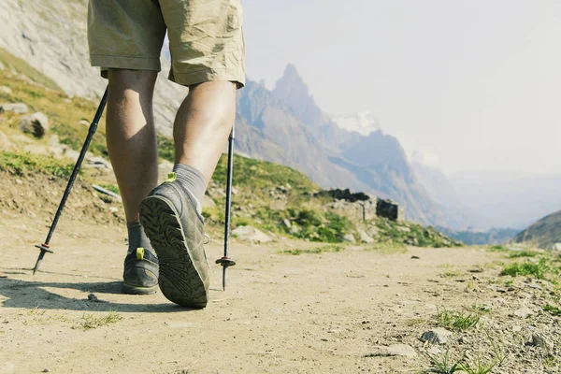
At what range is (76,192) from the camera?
675cm

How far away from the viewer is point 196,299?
2215 mm

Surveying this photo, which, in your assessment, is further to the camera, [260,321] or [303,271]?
[303,271]

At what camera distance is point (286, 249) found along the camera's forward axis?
694cm

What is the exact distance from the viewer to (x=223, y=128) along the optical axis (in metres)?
2.34

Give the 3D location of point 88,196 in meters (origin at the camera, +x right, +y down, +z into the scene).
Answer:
(-2.90, 0.15, 6.84)

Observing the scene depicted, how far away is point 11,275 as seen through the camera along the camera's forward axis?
3.01 meters

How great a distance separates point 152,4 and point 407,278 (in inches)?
113

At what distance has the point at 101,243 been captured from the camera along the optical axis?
537cm

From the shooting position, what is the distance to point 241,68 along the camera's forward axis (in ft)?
8.32

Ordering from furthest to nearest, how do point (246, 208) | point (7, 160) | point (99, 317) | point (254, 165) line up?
1. point (254, 165)
2. point (246, 208)
3. point (7, 160)
4. point (99, 317)

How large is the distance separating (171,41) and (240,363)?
1648mm

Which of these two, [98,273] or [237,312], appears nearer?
[237,312]

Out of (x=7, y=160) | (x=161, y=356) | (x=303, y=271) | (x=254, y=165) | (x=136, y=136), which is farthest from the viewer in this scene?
(x=254, y=165)

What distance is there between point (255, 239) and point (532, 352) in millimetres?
6148

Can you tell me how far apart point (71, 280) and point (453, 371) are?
2.48 m

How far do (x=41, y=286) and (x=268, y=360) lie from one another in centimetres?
177

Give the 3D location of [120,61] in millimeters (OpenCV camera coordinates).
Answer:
(-861, -675, 2432)

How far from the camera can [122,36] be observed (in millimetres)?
2436

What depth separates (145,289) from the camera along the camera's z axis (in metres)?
2.63

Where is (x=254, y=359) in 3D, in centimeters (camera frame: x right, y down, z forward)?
(-9, 62, 164)

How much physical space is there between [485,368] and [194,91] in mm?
1794

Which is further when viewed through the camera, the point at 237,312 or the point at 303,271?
the point at 303,271
